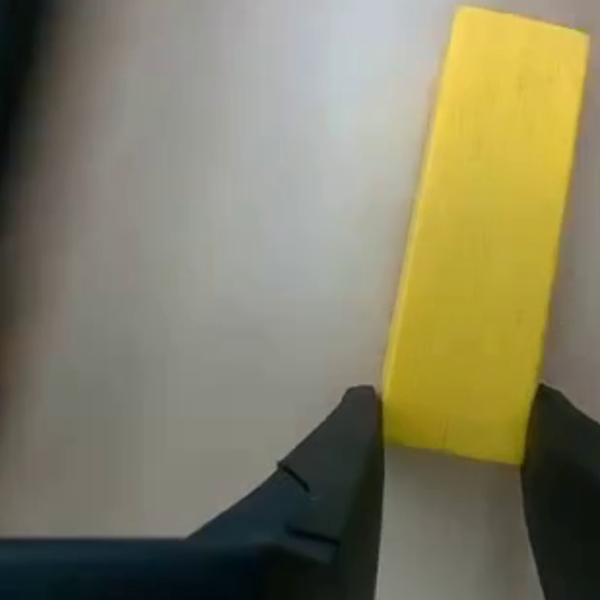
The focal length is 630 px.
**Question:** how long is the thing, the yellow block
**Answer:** 6.9 cm

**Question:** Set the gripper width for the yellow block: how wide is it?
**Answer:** 2.3 cm

